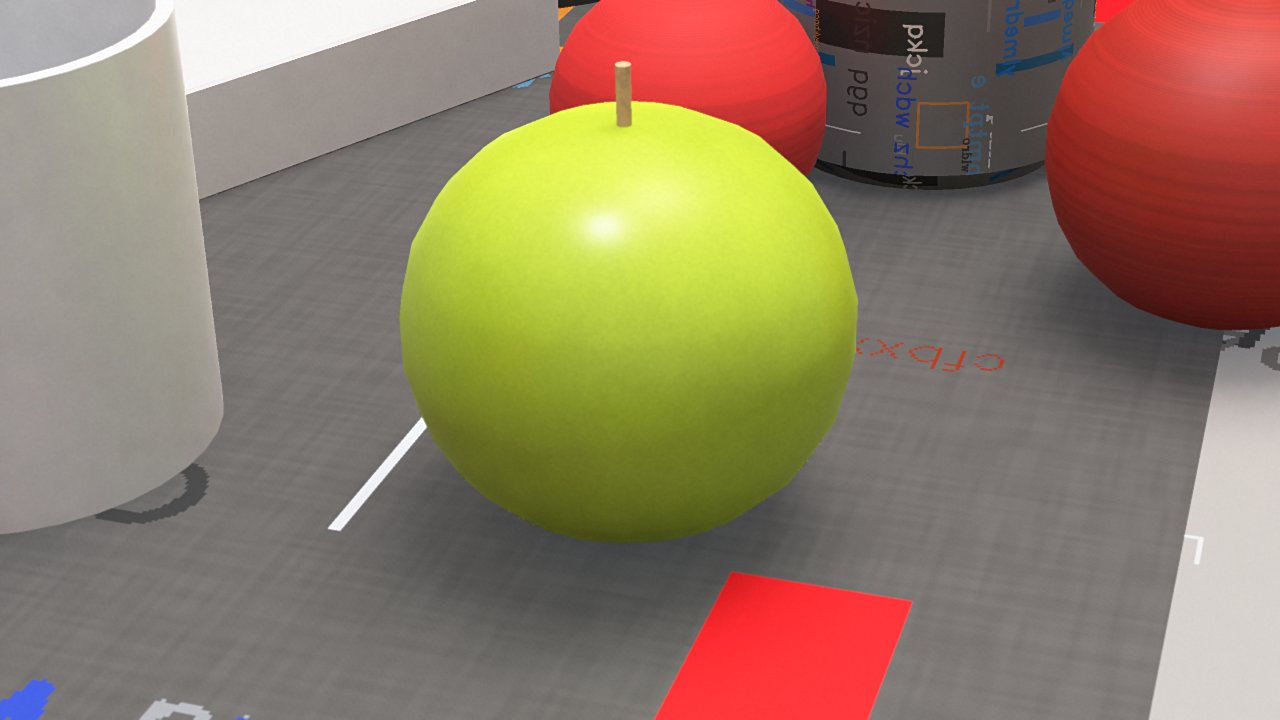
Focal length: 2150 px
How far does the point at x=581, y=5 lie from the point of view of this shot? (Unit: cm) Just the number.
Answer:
61.8
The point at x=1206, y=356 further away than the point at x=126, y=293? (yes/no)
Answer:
yes
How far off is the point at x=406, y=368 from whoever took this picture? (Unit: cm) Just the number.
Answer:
35.4
